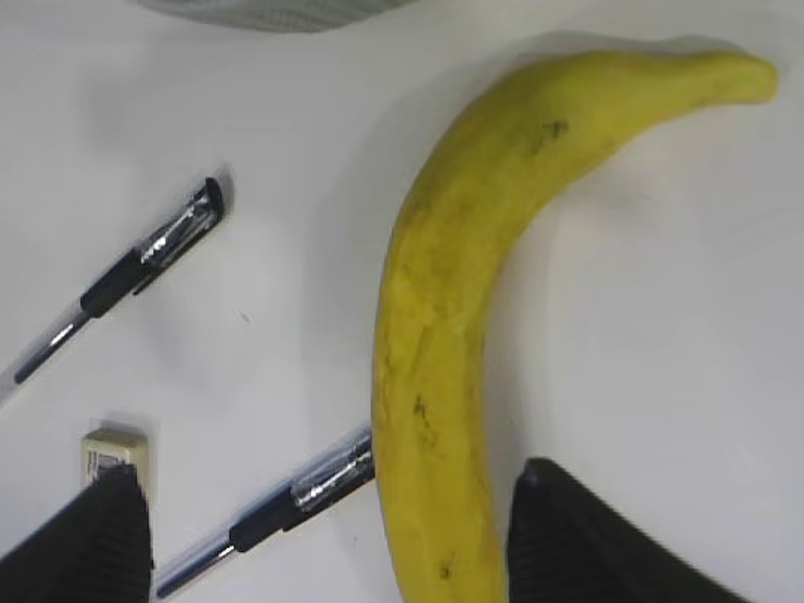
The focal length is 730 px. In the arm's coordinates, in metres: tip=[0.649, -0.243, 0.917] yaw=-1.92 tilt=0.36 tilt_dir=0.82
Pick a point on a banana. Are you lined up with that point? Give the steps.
Banana: at (560, 115)
Where the gripper would land: (419, 339)
Offset right in the image ≈ 0.030 m
Offset up in the image ≈ 0.058 m
Image right, in the arm's axes = (cos(yaw), sin(yaw)) = (cos(-1.92), sin(-1.92)) = (-0.342, -0.940)
Image up, in the arm's axes = (-sin(yaw), cos(yaw)) = (0.940, -0.342)
Move = offset right * image right + offset up * image up = 0.030 * (-0.342, -0.940) + 0.058 * (0.940, -0.342) = (0.044, -0.048) m
Goal = tip + move = (0.649, -0.243) + (0.044, -0.048) = (0.693, -0.291) m
Distance to move = sqrt(0.044^2 + (-0.048)^2) = 0.065 m
Lined up (within 0.02 m)? 0.065 >= 0.02, so no
